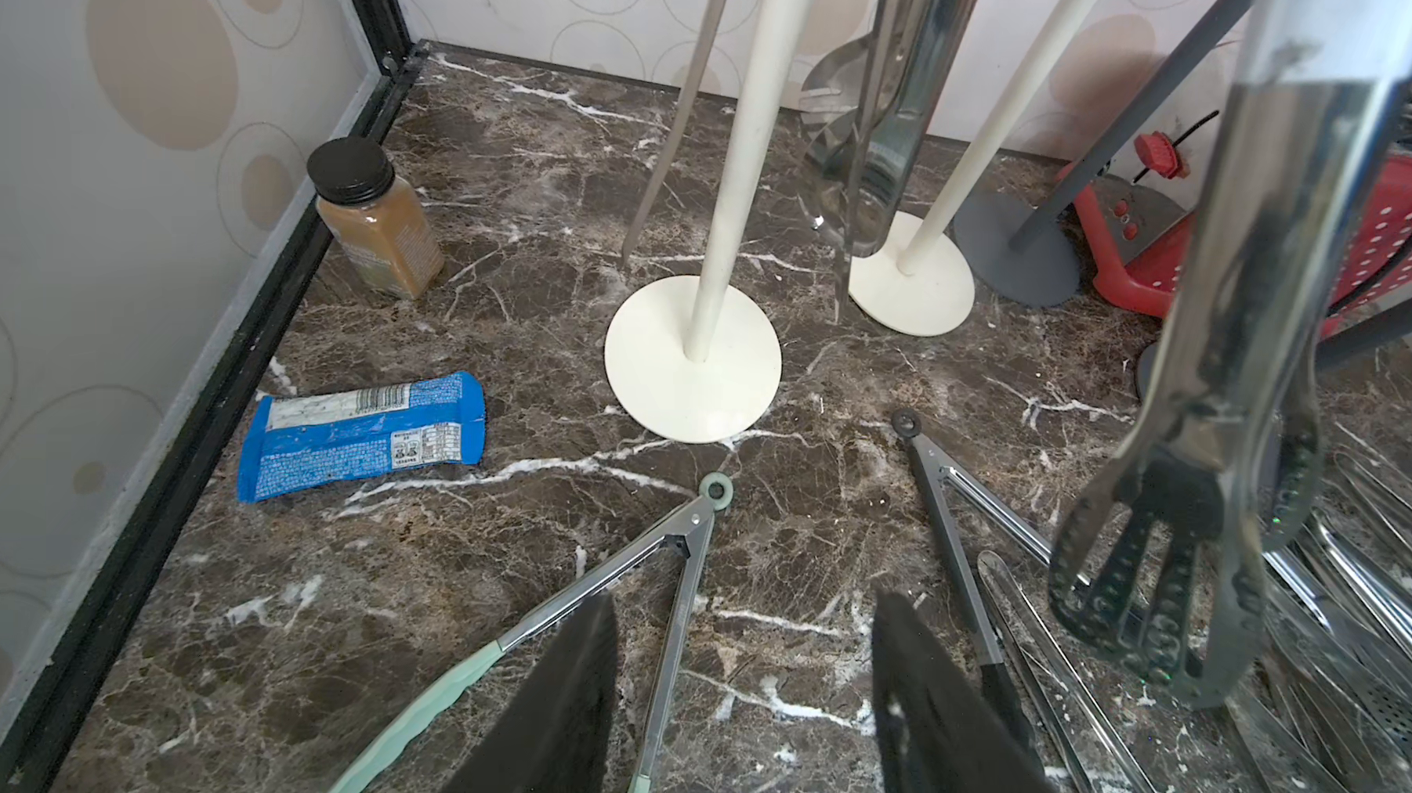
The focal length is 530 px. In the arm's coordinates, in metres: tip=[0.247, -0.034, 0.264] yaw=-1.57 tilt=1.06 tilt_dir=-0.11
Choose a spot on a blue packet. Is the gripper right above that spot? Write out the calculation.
Blue packet: at (364, 434)
Spot straight below the gripper: (661, 674)
Gap right in the image ≈ -0.195 m
Gap up in the image ≈ 0.120 m
Image right, in the arm's axes = (cos(yaw), sin(yaw)) = (cos(-1.57), sin(-1.57)) = (0.001, -1.000)
Image up, in the arm's axes = (-sin(yaw), cos(yaw)) = (1.000, 0.001)
Move = gap right × image right + gap up × image up = -0.195 × (0.001, -1.000) + 0.120 × (1.000, 0.001) = (0.120, 0.195) m
Goal = tip + move = (0.247, -0.034) + (0.120, 0.195) = (0.367, 0.161) m
Distance to move = √(0.120² + 0.195²) = 0.229 m
Lined up (within 0.02 m)? 0.229 ≥ 0.02, so no
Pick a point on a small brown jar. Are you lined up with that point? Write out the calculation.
Small brown jar: at (369, 208)
Spot straight below the gripper: (661, 674)
Gap right in the image ≈ -0.203 m
Gap up in the image ≈ 0.228 m
Image right, in the arm's axes = (cos(yaw), sin(yaw)) = (cos(-1.57), sin(-1.57)) = (0.001, -1.000)
Image up, in the arm's axes = (-sin(yaw), cos(yaw)) = (1.000, 0.001)
Move = gap right × image right + gap up × image up = -0.203 × (0.001, -1.000) + 0.228 × (1.000, 0.001) = (0.228, 0.203) m
Goal = tip + move = (0.247, -0.034) + (0.228, 0.203) = (0.475, 0.169) m
Distance to move = √(0.228² + 0.203²) = 0.305 m
Lined up (within 0.02 m)? 0.305 ≥ 0.02, so no
